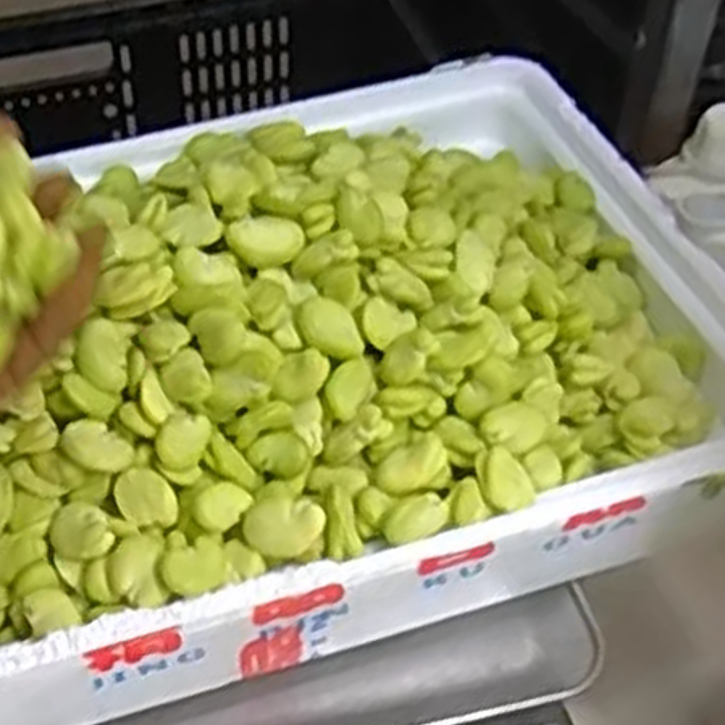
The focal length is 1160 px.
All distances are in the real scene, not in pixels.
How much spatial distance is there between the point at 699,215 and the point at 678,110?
0.298ft

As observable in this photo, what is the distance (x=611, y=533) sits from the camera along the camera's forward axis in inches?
18.82

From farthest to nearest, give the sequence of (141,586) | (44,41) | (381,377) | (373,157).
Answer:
(44,41)
(373,157)
(381,377)
(141,586)

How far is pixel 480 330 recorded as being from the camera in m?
0.487

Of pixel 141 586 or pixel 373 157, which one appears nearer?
pixel 141 586

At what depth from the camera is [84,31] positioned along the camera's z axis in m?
1.006

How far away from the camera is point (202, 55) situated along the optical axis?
3.493 feet

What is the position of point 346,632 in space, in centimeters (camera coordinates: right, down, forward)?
(-0.6, 10.7, 45.6)

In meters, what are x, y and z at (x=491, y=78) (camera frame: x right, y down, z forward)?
(0.070, -0.156, 0.678)

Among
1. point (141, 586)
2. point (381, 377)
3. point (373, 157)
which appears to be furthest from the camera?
point (373, 157)

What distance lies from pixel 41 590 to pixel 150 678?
5.3 cm

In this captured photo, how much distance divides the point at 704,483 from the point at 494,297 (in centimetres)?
11.8

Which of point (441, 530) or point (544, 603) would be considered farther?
point (544, 603)

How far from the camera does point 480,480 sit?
0.461 m

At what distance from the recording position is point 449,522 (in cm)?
45.3

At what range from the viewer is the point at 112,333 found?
1.466 feet

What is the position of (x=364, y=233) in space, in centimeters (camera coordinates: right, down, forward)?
(0.0, -5.4, 50.0)

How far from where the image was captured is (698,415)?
0.522 meters

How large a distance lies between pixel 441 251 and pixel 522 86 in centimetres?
20.2

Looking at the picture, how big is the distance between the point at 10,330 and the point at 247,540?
0.443ft

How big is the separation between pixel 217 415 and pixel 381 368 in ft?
0.233

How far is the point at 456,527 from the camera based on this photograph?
452mm

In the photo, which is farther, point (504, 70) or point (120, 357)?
point (504, 70)
